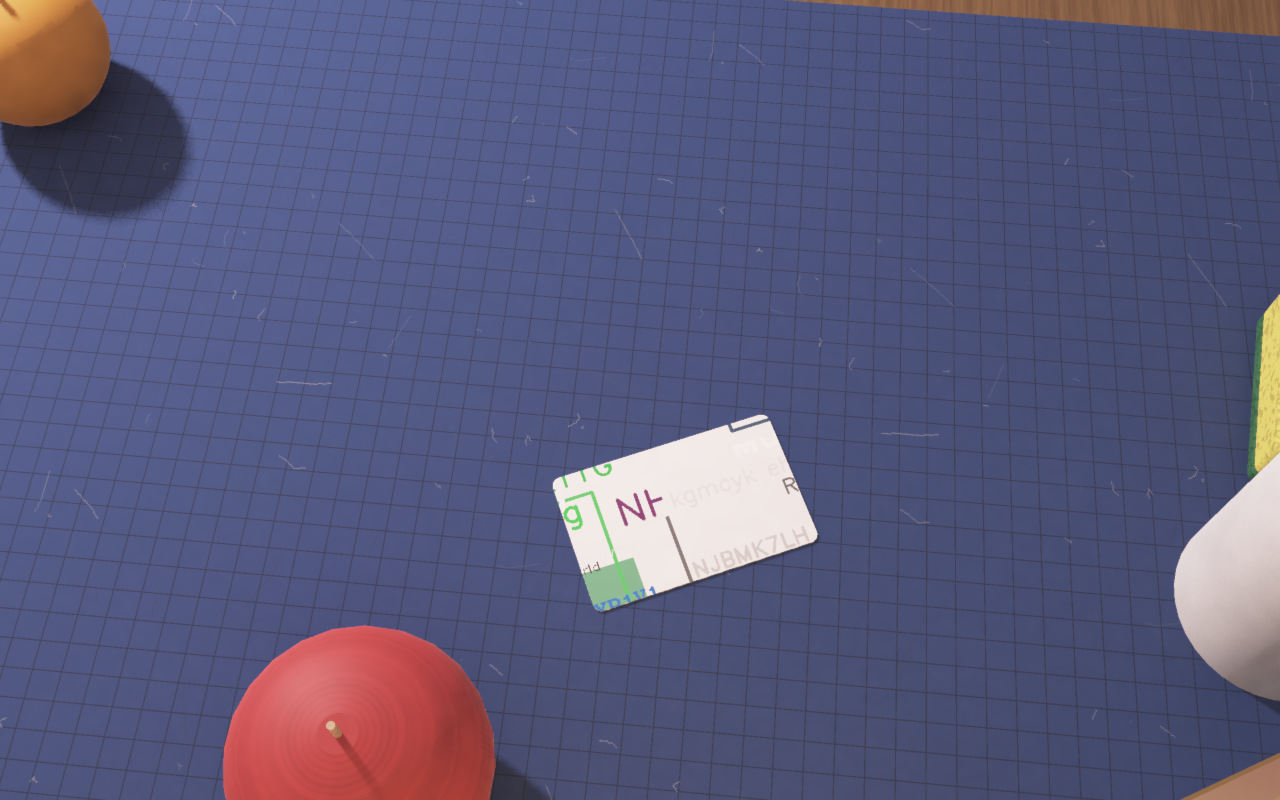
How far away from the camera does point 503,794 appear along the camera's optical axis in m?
0.47

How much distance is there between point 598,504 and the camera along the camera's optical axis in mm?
513

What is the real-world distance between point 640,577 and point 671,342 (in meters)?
0.10

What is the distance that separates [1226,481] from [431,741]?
12.16 inches

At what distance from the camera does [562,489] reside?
1.691 feet

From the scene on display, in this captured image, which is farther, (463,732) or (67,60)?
(67,60)

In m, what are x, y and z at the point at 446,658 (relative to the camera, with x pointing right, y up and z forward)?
(-0.061, -0.081, 0.435)

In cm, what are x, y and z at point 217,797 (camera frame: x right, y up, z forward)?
(-14.2, -13.4, 46.7)

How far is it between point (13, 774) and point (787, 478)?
0.945 ft

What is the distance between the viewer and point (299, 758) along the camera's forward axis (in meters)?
0.40

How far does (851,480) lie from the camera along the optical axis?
1.699 feet

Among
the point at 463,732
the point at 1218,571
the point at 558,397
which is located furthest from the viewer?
the point at 558,397

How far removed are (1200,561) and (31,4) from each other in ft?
1.58

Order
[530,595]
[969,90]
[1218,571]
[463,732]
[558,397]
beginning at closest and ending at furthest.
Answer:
[463,732] < [1218,571] < [530,595] < [558,397] < [969,90]

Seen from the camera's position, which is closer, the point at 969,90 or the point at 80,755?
the point at 80,755

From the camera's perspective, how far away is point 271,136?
58.6cm

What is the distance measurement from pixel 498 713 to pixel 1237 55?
422mm

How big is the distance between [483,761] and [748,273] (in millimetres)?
228

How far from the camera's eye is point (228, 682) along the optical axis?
48.4cm

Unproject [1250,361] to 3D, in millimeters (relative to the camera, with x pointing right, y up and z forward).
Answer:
(237, 15, 540)

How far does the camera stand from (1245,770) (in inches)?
10.33

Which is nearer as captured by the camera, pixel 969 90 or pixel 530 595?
pixel 530 595

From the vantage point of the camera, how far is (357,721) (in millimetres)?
402
